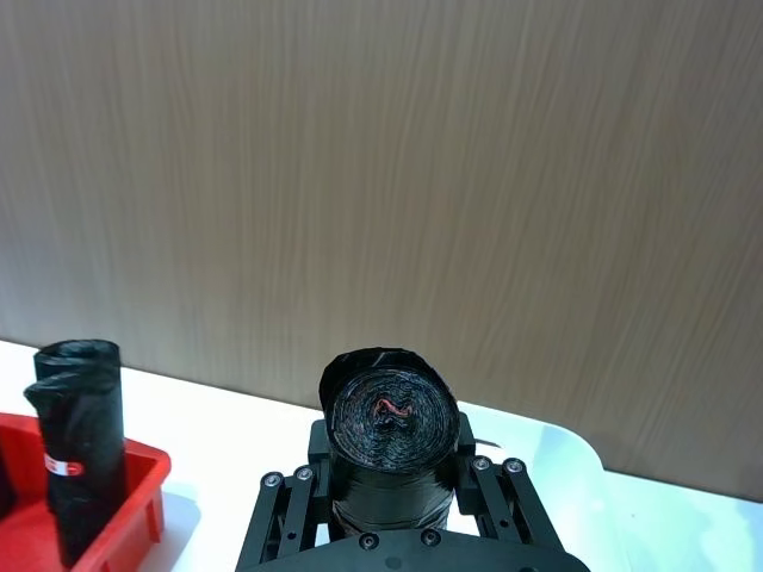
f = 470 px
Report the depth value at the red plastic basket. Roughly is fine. 14 inches
